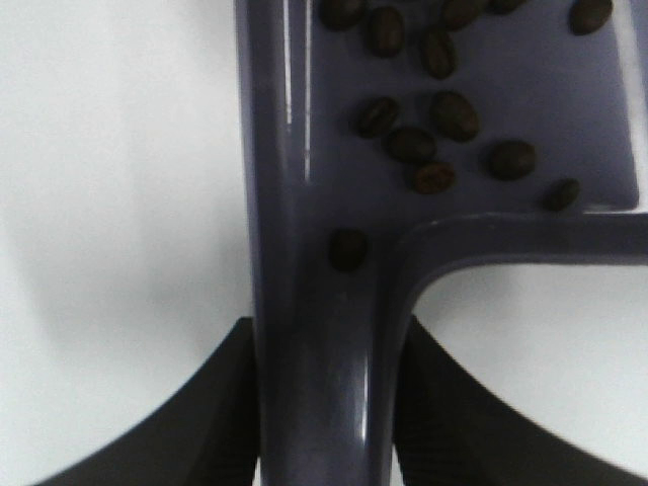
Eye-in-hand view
At what distance from the camera does point 575,464 appear? Reply in plain English. -> It's roughly 6.3cm from the lens.
Guess how far point 260,358 is from the lens. Reply in plain English. -> It's 10.7cm away.
Depth of point 460,158 from the viewer? Reply in plain English. -> Approximately 12.5cm.
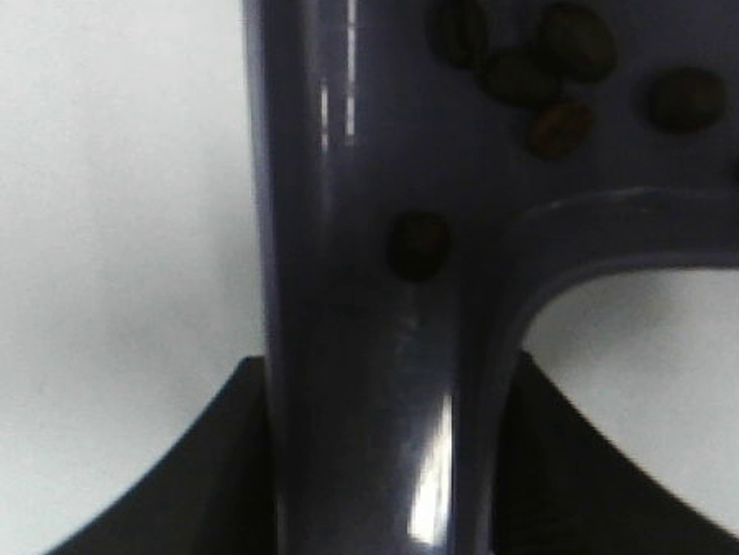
At what distance from the camera does point 156,514 appear? Reply in plain English. -> It's roughly 8.0cm from the lens.
Guess how far point 564,460 is from the lens. Reply in plain English. -> It's 8.9cm away.
Depth of point 554,534 from the viewer? Reply in plain English. -> Approximately 8.7cm.
